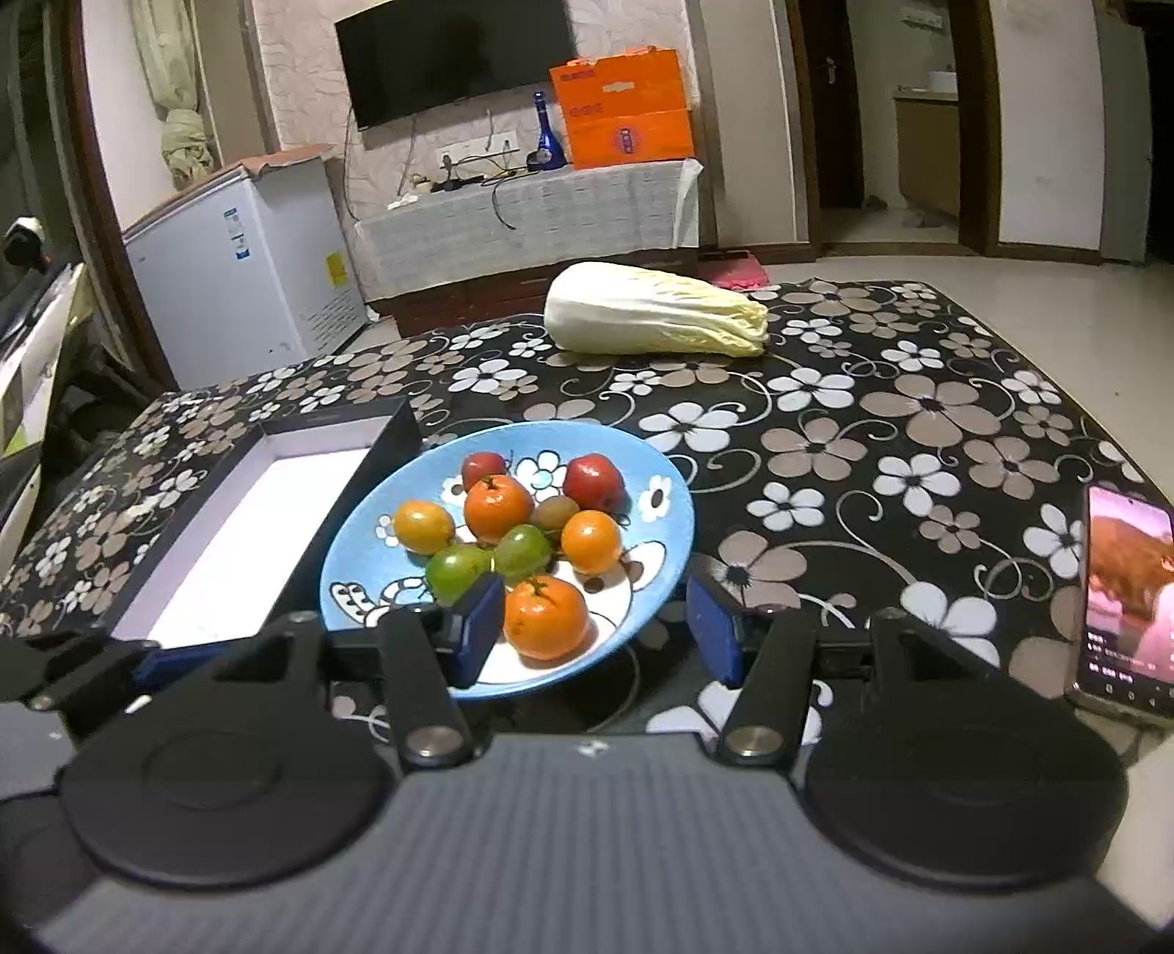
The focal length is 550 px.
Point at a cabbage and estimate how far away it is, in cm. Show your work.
Position in the image: (601, 306)
Edge pixels: (545, 305), (767, 314)
Size in the image = √((767 - 545)² + (314 - 305)²) = 222 px
Physical size ≈ 19.8 cm
Depth = focal length × physical size / size in the image = 550 × 19.8 / 222 = 49.1 cm
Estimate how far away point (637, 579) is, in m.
0.268
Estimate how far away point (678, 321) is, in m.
0.459
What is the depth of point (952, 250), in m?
2.095
